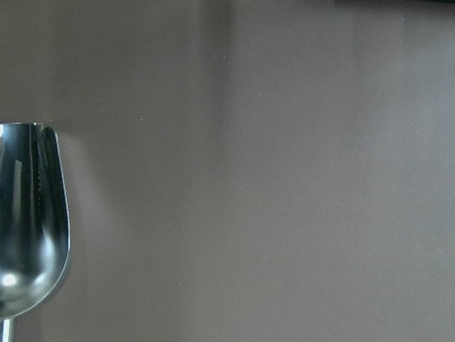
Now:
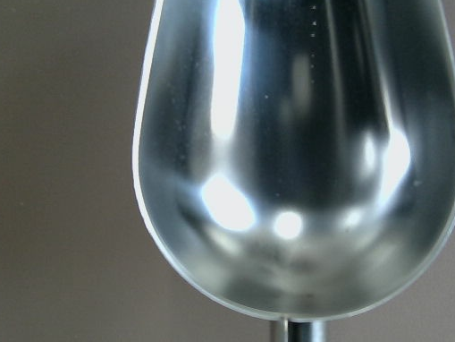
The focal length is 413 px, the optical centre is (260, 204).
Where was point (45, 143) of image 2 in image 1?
out of view
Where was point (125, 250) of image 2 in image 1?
out of view
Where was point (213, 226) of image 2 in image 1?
out of view
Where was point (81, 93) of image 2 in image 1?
out of view
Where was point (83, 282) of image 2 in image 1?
out of view
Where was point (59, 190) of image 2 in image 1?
out of view
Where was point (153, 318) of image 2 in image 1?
out of view
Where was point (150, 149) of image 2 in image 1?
out of view
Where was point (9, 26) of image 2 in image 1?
out of view
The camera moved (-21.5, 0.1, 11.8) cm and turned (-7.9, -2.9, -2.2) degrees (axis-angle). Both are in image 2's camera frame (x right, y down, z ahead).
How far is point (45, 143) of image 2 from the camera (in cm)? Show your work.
In image 1: out of view, so can't triangulate
Depth by eye ≈ 21.8 cm
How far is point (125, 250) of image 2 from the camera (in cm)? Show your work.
In image 1: out of view, so can't triangulate
Depth by eye ≈ 22.6 cm
